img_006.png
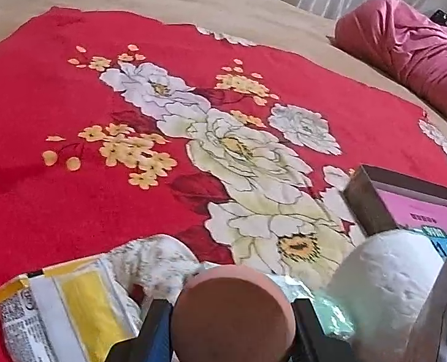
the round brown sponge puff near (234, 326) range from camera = 10 centimetres
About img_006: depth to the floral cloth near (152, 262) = 21 centimetres
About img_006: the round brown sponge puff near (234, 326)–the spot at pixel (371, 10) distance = 128 centimetres
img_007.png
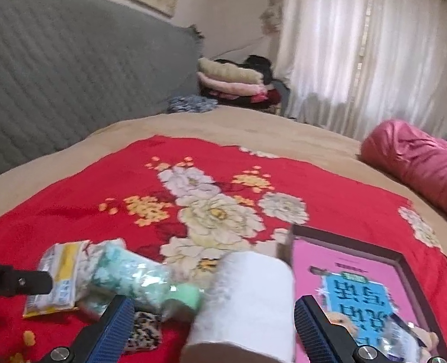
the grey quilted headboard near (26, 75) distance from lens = 56 centimetres
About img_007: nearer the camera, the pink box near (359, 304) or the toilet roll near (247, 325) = the toilet roll
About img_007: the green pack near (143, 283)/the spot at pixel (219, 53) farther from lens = the spot at pixel (219, 53)
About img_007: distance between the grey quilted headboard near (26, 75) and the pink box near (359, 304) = 91 centimetres
